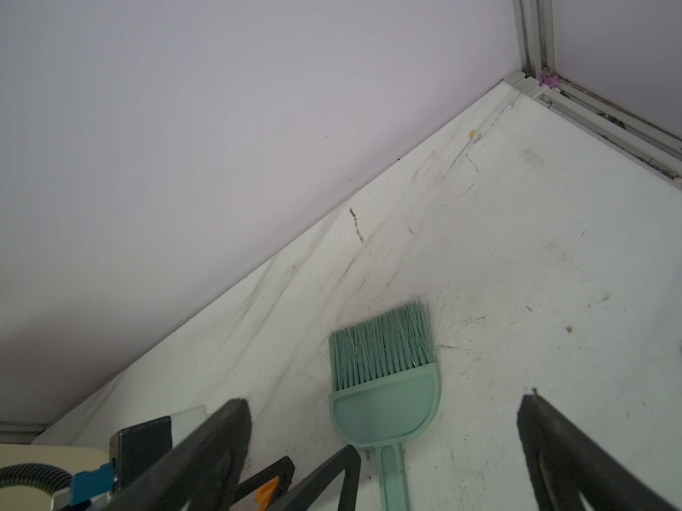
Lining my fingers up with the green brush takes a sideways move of 6 mm to the right.
